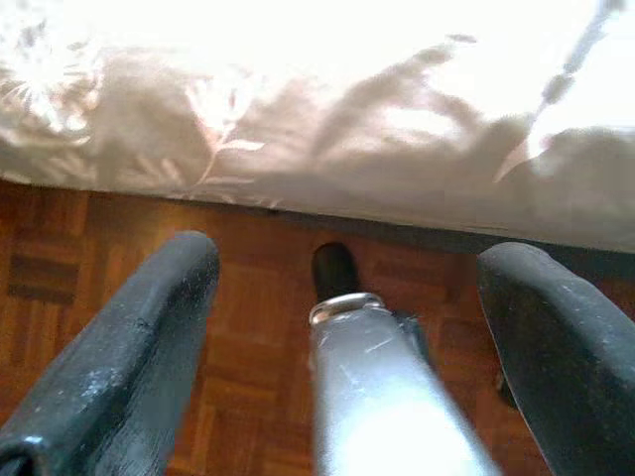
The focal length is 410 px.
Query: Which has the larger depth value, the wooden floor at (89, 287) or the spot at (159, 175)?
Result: the wooden floor at (89, 287)
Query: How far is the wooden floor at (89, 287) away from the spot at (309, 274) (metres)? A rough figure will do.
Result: 0.40 m
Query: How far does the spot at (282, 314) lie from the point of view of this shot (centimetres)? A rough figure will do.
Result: 69 cm
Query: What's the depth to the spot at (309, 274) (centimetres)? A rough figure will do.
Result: 69 cm
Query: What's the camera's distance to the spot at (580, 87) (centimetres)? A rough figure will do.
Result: 23 cm
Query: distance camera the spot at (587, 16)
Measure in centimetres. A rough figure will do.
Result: 23 cm
